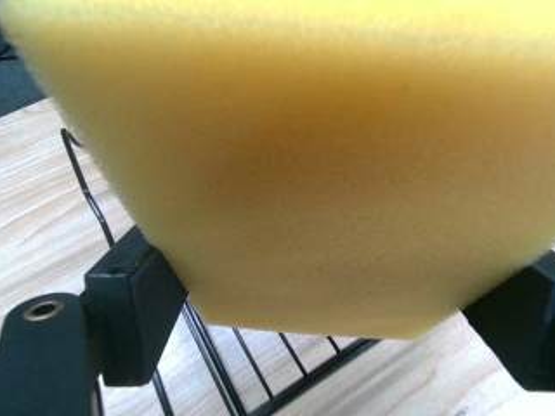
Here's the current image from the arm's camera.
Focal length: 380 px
<question>What's the depth to the spot at column 143, row 366?</question>
<answer>73mm</answer>
<question>Straight-line distance, the spot at column 54, row 189 to the spot at column 222, row 382?</question>
<answer>183mm</answer>
<question>Is the spot at column 188, row 326 set back farther from the camera than the spot at column 23, row 394? Answer yes or no.</question>
<answer>yes</answer>
